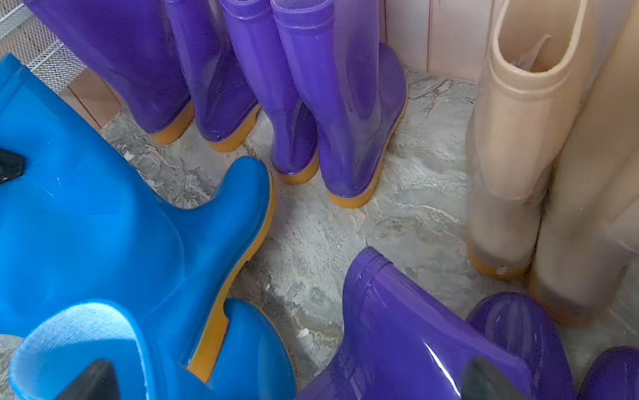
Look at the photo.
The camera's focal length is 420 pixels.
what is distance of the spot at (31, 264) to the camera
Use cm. 29.3 cm
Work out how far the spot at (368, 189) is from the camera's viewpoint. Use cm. 48.3 cm
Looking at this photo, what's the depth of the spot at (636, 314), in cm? 38.7 cm
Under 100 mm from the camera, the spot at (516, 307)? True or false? false
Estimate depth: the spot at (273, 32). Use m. 0.335 m
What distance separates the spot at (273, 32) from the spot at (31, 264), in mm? 247 mm
